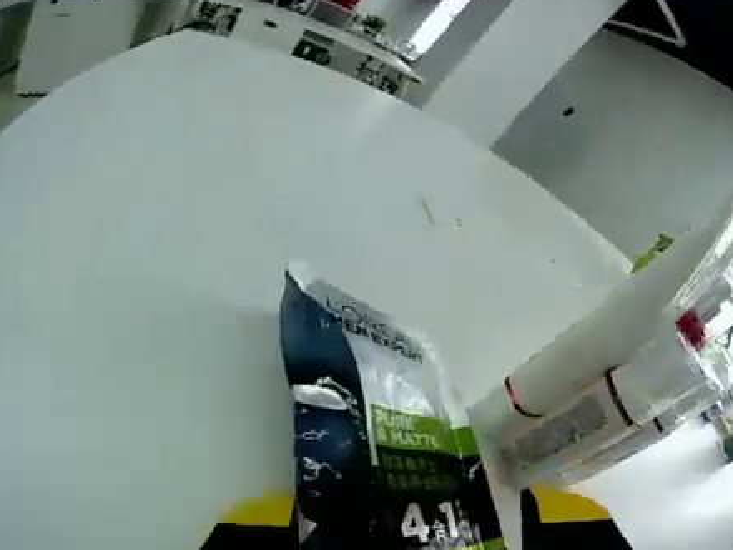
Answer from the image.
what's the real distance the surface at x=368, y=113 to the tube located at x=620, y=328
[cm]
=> 50.6 cm
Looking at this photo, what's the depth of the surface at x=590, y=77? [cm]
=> 232.5 cm
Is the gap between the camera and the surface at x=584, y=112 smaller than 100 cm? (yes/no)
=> No
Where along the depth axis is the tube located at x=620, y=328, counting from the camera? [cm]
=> 11.4 cm
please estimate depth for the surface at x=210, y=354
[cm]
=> 13.1 cm
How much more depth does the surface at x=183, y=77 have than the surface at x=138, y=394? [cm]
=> 22.2 cm
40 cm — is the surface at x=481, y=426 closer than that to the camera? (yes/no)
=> Yes
